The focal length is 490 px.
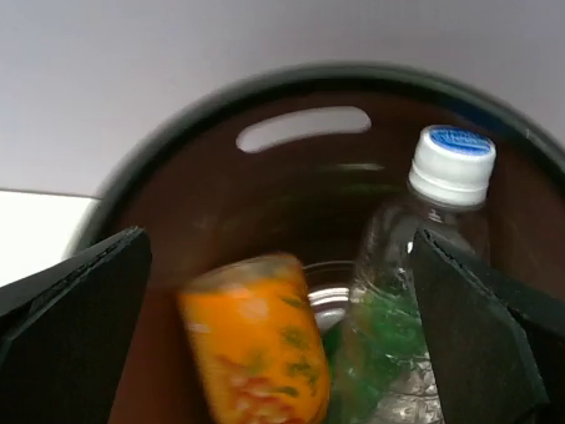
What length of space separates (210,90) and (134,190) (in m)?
0.14

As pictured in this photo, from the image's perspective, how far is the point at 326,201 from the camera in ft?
0.82

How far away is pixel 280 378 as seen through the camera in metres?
0.19

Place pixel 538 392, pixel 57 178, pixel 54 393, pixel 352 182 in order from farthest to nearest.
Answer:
pixel 57 178
pixel 352 182
pixel 54 393
pixel 538 392

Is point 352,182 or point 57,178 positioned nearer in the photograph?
point 352,182

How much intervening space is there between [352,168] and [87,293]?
0.503 feet

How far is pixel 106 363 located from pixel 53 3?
8.67 inches

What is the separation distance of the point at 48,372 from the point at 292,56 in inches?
8.51

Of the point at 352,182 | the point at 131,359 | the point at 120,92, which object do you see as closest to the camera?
the point at 131,359

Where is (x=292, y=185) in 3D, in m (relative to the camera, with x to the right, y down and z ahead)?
(0.005, -0.013, 0.241)

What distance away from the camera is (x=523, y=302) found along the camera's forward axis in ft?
0.29

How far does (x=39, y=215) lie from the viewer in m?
0.48

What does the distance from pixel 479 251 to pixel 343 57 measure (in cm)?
12.9

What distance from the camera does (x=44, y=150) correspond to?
41.1cm

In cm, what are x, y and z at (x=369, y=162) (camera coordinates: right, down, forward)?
(4.2, -2.4, 23.1)

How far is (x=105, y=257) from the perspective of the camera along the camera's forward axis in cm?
12.0

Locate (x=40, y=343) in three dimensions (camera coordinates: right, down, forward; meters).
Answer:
(-0.044, 0.024, 0.091)

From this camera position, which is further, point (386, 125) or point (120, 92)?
point (120, 92)

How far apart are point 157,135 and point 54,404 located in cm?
12.3

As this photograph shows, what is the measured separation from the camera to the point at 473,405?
9.8cm

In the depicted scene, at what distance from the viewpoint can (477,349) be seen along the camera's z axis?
95 millimetres

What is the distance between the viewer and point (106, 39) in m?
0.28

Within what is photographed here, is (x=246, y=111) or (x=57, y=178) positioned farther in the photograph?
(x=57, y=178)
